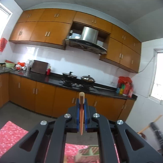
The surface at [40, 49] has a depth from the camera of 5.4 ft.
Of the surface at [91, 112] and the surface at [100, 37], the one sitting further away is the surface at [100, 37].
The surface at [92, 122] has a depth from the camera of 0.2 ft.
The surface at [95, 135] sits 4.1 ft from the camera.
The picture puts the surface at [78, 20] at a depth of 4.2 ft.
